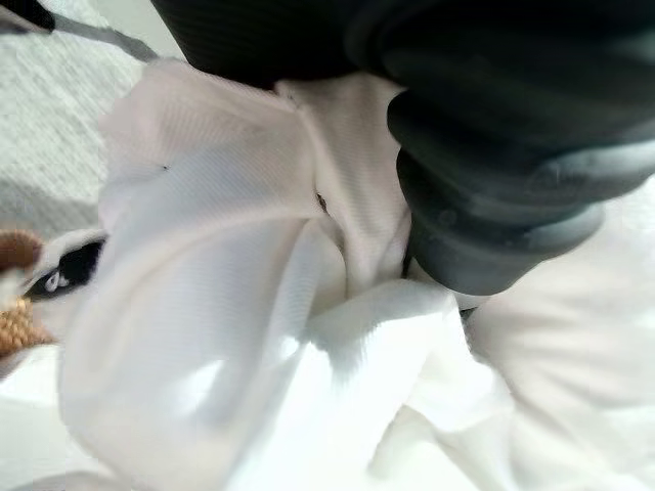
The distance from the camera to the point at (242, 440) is 0.067 meters.
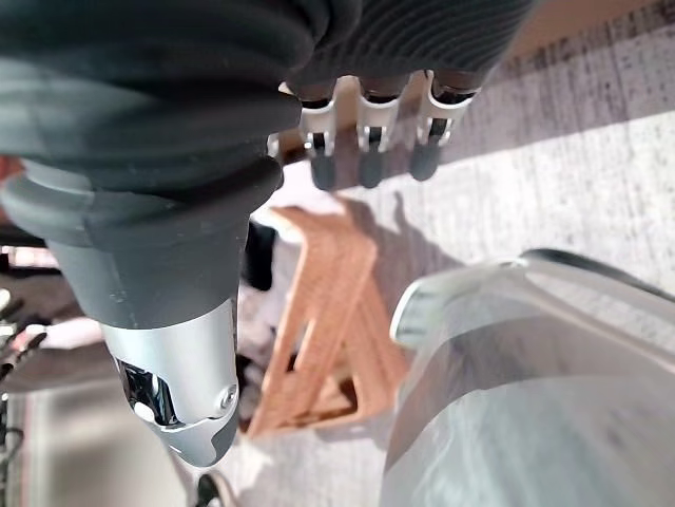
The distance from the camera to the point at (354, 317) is 0.454 meters.
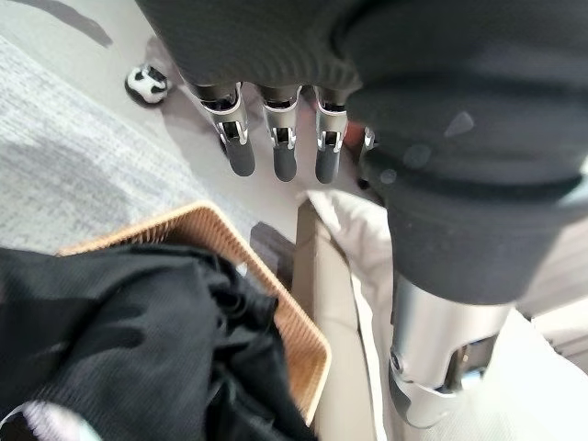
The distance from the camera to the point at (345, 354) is 0.467 meters.
